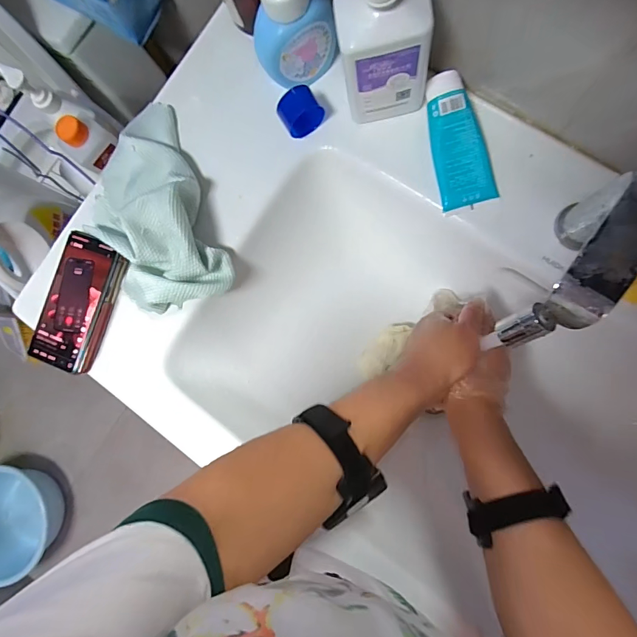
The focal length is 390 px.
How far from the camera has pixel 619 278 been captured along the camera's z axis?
0.280 meters

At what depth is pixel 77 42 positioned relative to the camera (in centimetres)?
72.4

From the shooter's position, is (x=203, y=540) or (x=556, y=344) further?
(x=556, y=344)

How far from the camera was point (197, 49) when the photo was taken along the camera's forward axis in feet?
1.574

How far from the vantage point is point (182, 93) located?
48.3cm

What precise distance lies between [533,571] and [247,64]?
1.923 ft

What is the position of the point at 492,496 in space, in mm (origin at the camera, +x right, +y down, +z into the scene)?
(144, 148, 325)

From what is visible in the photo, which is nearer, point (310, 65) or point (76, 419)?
point (310, 65)

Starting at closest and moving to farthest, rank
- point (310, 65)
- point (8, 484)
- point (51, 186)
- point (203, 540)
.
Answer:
point (203, 540) < point (310, 65) < point (51, 186) < point (8, 484)

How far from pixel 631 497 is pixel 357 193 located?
1.575ft

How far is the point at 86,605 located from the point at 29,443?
4.776 ft

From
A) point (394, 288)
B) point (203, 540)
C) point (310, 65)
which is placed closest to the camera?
point (203, 540)

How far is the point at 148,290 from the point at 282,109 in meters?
0.250

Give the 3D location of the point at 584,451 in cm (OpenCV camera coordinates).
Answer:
(32.2, 16.1, 47.4)

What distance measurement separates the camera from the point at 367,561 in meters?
0.416

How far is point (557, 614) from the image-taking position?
259mm

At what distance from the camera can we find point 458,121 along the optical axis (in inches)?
16.05

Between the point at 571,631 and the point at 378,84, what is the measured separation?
18.14 inches

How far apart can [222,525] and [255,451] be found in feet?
0.171

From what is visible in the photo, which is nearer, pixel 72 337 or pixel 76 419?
pixel 72 337

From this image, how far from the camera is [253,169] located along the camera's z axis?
18.94 inches

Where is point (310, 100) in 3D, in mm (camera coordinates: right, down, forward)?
(-8, -239, 430)

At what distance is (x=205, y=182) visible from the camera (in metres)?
0.473
